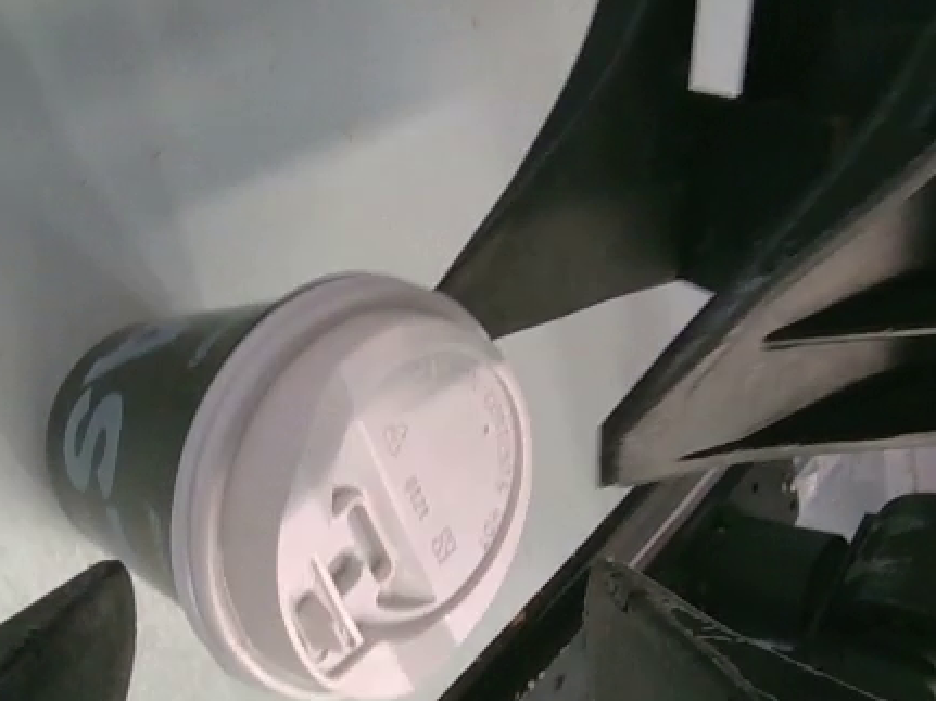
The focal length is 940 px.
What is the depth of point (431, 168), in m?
0.328
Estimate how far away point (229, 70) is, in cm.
26.7
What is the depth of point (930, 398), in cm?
18.3
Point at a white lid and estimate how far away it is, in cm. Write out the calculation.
Position in the image: (359, 541)
Edges: (304, 697), (422, 290)
Span in the image = sqrt((422 - 304)**2 + (697 - 290)**2) = 424 px
Real span ~ 8.4 cm
Distance = focal length * real span / span in the image = 940 * 8.4 / 424 = 18.6 cm
